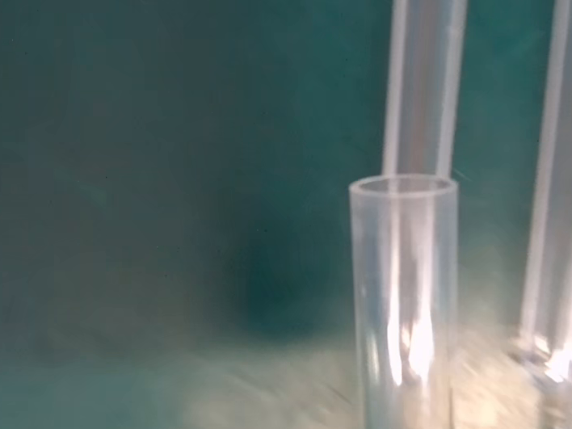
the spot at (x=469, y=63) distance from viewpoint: 0.12 meters.
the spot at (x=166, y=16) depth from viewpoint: 0.13 meters.
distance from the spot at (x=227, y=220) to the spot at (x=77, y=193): 0.03 meters.
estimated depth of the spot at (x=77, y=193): 0.14 meters.
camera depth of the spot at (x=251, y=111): 0.13 meters.
